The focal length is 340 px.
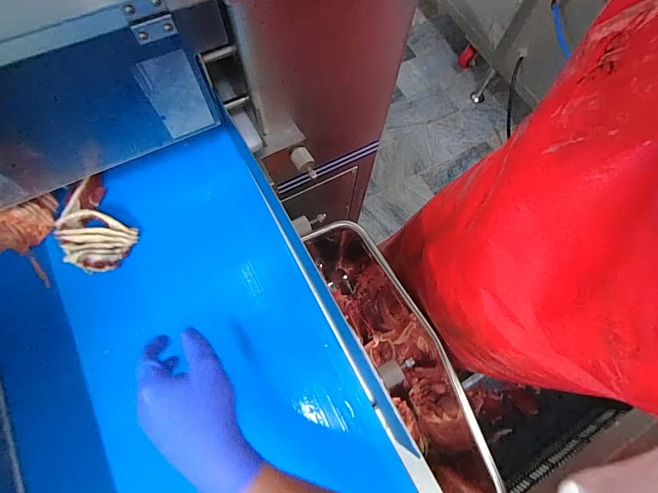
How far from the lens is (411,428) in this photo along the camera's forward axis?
88.7cm

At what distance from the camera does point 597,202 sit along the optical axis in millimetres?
202

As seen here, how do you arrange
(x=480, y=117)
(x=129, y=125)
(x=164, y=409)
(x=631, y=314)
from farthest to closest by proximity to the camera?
(x=480, y=117) > (x=129, y=125) > (x=164, y=409) > (x=631, y=314)

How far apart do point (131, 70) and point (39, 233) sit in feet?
0.88

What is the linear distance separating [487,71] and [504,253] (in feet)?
5.21

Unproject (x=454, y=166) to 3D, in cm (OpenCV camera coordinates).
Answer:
(53.8, -34.5, 145.4)

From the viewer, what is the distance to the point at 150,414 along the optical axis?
280 millimetres

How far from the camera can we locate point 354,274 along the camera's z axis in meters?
1.21

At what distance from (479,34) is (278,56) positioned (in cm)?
136.4

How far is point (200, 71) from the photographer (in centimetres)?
39.9

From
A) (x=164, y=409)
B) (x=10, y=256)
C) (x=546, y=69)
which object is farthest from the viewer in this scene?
(x=546, y=69)

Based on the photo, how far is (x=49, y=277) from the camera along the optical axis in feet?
1.47

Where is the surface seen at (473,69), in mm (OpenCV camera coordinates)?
(671, -825, 1574)

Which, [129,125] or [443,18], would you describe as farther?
[443,18]

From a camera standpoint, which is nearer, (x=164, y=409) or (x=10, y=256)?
(x=164, y=409)

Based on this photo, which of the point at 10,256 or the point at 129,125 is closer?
the point at 129,125

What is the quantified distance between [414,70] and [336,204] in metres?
1.06

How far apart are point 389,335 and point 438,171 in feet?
2.61

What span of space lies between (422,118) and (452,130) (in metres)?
0.15

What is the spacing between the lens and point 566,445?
886mm

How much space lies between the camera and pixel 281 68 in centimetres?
48.2

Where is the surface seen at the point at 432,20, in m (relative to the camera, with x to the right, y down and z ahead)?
(0.494, -1.081, 1.619)

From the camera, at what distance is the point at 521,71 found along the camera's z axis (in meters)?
1.27
